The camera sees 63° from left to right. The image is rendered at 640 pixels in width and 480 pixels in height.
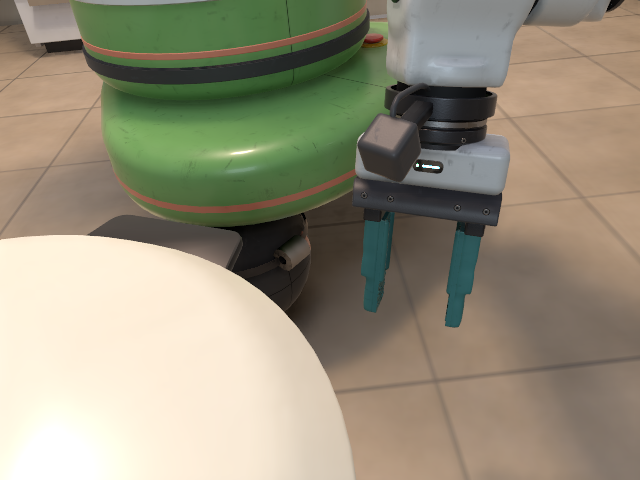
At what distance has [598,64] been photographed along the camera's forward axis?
1.344 meters

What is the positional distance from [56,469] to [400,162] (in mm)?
197

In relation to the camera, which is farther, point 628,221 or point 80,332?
point 628,221

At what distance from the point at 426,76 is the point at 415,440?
1.242 ft

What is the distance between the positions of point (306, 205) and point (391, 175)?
11.61 inches

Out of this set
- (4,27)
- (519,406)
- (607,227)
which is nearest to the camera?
(519,406)

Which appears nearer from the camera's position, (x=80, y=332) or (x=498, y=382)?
(x=80, y=332)

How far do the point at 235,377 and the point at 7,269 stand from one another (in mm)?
96

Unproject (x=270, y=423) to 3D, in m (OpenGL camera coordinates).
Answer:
(-0.012, -0.046, -0.131)

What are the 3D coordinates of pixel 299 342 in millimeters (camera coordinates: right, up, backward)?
(-7, -33, -169)

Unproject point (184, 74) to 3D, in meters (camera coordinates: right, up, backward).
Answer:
(-0.152, 0.186, -0.590)

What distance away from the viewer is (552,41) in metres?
1.522

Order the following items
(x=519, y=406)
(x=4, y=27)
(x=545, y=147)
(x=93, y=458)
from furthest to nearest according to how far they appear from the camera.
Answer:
(x=4, y=27), (x=545, y=147), (x=519, y=406), (x=93, y=458)

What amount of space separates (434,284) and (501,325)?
0.107 m

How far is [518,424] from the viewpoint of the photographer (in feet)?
1.767

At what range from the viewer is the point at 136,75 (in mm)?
608

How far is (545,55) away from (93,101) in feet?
4.054

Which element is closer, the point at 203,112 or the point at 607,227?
the point at 203,112

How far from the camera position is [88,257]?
0.614 feet

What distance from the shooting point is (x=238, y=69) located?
58.9cm

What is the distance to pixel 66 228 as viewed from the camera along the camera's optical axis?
0.911m

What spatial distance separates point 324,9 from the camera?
606 mm

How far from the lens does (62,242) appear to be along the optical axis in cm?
20.0
